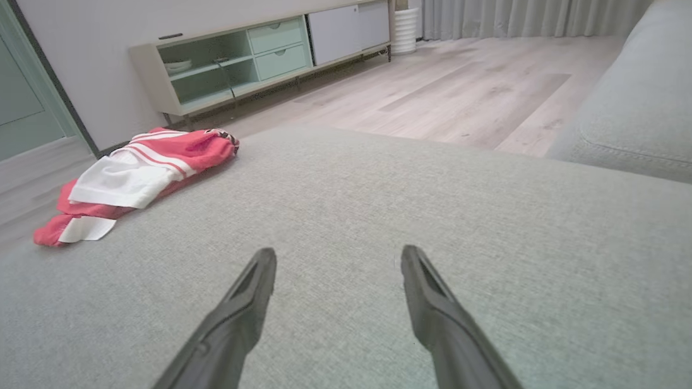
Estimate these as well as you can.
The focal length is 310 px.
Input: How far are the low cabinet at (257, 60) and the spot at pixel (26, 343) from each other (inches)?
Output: 80.5 inches.
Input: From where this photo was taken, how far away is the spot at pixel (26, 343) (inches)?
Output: 7.8 inches.
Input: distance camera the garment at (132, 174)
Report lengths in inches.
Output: 13.1 inches.
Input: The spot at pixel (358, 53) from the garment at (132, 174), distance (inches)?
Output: 100.2 inches.
